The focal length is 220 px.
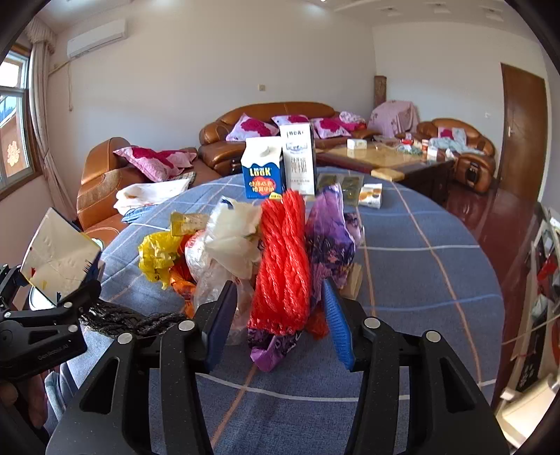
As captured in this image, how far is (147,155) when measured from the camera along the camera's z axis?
1283 millimetres

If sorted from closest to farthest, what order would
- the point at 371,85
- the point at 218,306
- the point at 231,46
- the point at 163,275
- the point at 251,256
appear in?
the point at 218,306 → the point at 251,256 → the point at 163,275 → the point at 231,46 → the point at 371,85

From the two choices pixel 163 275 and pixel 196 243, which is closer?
pixel 196 243

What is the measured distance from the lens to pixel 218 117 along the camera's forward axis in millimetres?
2413

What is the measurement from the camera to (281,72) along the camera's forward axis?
8.213ft

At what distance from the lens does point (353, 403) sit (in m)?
0.100

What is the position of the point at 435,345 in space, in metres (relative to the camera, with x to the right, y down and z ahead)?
(0.057, 0.042, 0.053)

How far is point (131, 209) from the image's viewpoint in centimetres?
85.6

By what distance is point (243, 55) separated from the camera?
215.1cm

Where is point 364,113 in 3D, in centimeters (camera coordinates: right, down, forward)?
(170.3, -225.0, 351.2)

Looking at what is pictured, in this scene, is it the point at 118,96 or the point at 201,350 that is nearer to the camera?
the point at 201,350

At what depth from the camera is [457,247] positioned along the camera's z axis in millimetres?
207

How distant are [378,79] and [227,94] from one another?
3146 millimetres

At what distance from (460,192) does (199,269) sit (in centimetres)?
297.3

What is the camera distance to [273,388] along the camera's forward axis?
0.121m

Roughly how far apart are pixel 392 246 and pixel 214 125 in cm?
247.1

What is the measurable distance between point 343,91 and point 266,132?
6.779 feet

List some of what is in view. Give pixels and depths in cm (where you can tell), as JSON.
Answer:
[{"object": "red mesh net", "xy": [284, 259]}, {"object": "purple bag", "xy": [329, 238], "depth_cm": 15.3}, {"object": "blue checked table", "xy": [420, 280], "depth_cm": 18.5}, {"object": "small box", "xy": [371, 196], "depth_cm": 32.9}]
